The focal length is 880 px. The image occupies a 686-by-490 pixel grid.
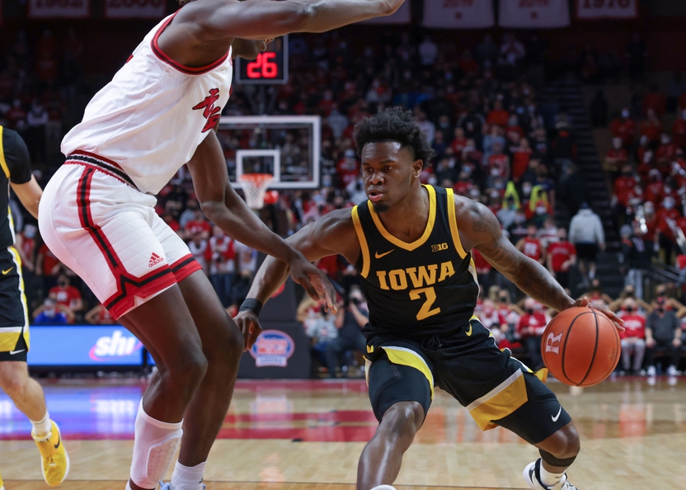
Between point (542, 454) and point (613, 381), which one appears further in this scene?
point (613, 381)

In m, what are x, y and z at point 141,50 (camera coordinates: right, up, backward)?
(-0.77, 0.74, -3.40)

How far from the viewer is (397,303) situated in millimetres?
3985

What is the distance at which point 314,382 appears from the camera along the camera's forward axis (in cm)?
1300

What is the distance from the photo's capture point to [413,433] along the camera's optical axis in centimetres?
344

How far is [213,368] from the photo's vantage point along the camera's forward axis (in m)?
3.57

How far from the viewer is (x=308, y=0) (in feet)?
10.2

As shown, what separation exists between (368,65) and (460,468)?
59.4 ft

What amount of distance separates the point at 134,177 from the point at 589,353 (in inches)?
86.4

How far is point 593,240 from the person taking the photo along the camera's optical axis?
16012 millimetres

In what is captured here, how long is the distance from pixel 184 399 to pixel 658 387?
10.1 m

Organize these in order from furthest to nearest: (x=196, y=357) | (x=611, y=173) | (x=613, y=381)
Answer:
(x=611, y=173) → (x=613, y=381) → (x=196, y=357)

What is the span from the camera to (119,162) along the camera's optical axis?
10.9ft

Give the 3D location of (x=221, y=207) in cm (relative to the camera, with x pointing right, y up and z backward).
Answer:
(-52, 16, -381)

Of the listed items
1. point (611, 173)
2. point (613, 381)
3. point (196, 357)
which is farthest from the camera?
point (611, 173)

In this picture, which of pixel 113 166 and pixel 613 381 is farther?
pixel 613 381

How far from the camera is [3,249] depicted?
511cm

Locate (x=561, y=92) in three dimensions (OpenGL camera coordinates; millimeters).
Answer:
(5767, 4008, -22945)

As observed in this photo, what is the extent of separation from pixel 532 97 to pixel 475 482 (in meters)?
17.3

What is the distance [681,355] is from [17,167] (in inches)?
475

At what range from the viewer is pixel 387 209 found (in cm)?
394

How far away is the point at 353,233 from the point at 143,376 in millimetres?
10571
